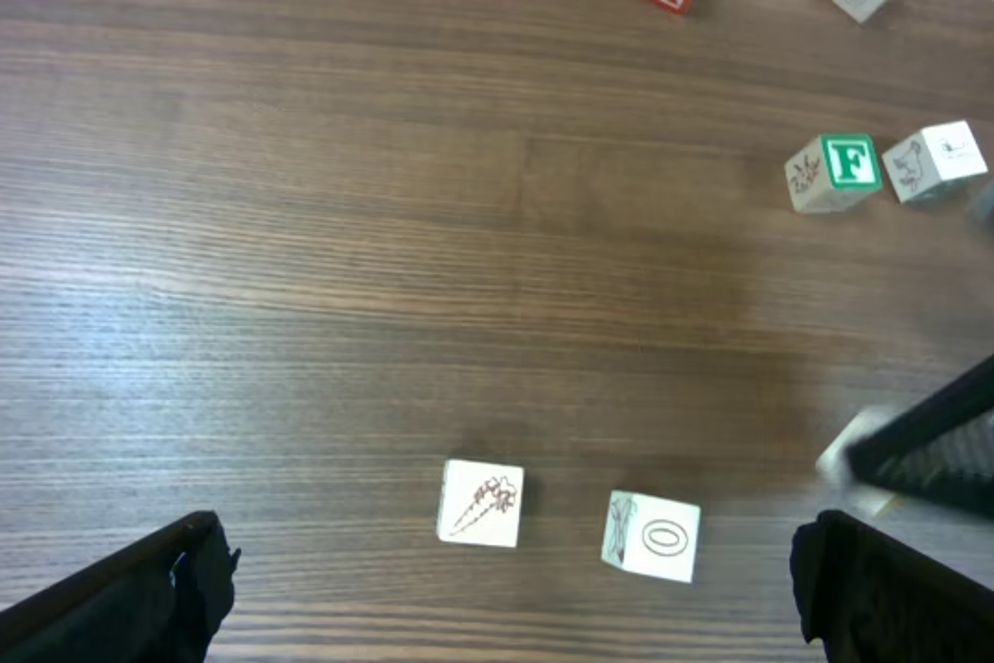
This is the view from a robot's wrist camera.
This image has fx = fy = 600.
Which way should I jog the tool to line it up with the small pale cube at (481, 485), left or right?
left
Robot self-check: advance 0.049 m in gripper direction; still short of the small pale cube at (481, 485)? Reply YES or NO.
YES.
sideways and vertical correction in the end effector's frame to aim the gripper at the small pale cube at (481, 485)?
0.015 m left, 0.080 m down.
